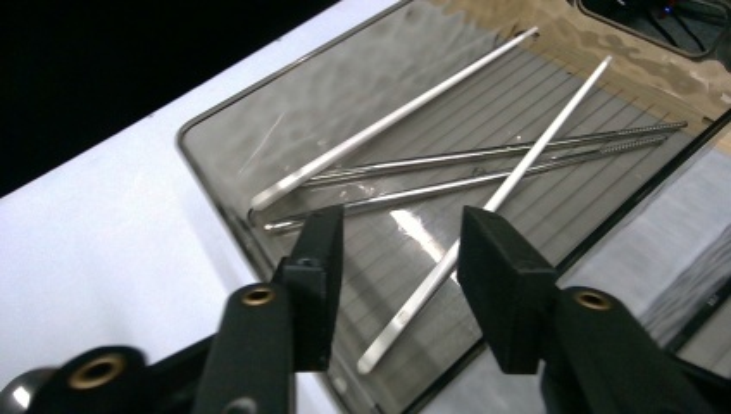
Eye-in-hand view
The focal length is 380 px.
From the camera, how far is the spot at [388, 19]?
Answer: 20.7 centimetres
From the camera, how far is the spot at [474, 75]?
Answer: 27.2 centimetres
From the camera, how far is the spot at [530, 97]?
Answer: 25.2 centimetres
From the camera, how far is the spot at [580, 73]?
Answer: 25.8 centimetres
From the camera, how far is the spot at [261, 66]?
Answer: 31.5 centimetres
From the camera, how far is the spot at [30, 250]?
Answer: 24.8 centimetres
